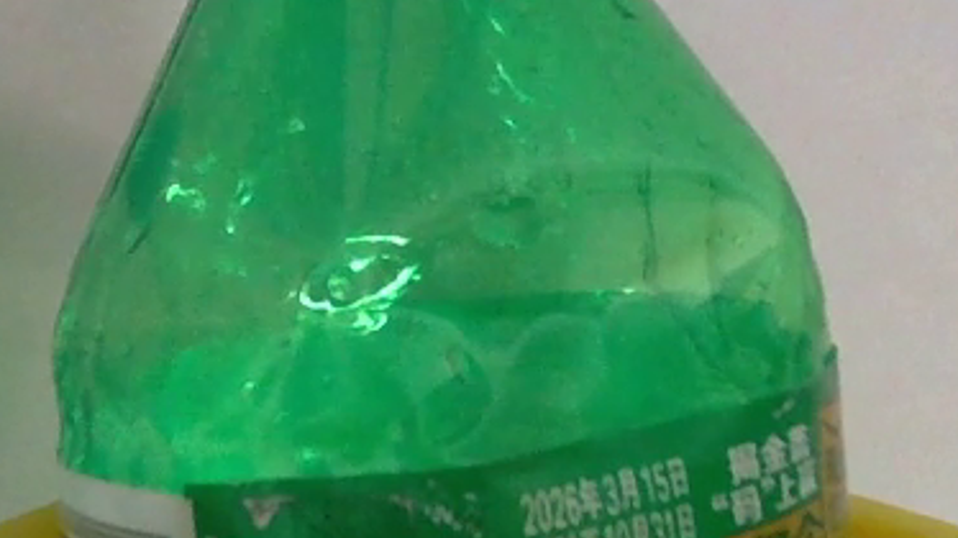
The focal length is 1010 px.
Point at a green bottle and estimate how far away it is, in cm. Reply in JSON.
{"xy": [439, 321], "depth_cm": 5.7}
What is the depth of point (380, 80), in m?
0.06
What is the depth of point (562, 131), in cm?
6.3
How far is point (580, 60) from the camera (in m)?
0.07
